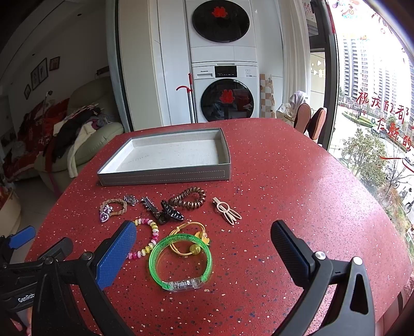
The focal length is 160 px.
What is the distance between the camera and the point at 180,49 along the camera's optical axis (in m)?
1.079

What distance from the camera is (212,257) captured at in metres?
0.179

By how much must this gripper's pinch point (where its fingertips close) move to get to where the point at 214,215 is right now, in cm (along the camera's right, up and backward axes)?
(1.7, -2.3, -10.7)

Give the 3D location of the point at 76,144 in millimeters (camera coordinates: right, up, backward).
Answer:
(-944, 241, -895)

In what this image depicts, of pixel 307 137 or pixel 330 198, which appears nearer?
pixel 330 198

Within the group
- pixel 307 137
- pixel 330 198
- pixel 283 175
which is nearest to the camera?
pixel 330 198

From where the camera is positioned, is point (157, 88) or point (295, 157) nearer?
point (295, 157)

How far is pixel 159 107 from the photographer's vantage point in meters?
1.118

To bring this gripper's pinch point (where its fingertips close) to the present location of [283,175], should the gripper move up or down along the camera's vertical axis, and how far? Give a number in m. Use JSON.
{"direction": "up", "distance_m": 0.039}

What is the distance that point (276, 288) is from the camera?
0.431ft

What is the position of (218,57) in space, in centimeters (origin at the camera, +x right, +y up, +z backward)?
(13.9, 103.5, -109.5)

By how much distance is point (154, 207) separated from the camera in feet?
0.831

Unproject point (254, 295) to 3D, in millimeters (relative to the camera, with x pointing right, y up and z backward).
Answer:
(56, -130, -131)

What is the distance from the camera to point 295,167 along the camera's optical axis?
31.8 centimetres

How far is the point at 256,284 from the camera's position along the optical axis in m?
0.141

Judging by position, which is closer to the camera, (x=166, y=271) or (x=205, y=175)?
(x=166, y=271)

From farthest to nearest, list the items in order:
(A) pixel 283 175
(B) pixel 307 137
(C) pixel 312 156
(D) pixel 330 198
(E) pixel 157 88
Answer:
(E) pixel 157 88 → (B) pixel 307 137 → (C) pixel 312 156 → (A) pixel 283 175 → (D) pixel 330 198

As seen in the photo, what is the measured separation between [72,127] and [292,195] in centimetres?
145.2

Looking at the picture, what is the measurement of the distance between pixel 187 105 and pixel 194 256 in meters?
1.443

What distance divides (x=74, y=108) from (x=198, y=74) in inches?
57.07

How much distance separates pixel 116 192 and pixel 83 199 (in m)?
0.096

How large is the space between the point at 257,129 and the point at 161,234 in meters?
0.486

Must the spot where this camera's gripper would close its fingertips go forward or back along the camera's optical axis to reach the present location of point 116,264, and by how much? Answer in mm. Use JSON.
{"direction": "back", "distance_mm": 57}

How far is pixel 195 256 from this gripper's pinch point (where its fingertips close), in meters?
0.083

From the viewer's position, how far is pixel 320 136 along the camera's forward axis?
100.2 centimetres

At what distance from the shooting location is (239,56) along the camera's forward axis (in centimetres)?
107.6

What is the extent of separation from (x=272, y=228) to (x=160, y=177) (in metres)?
0.245
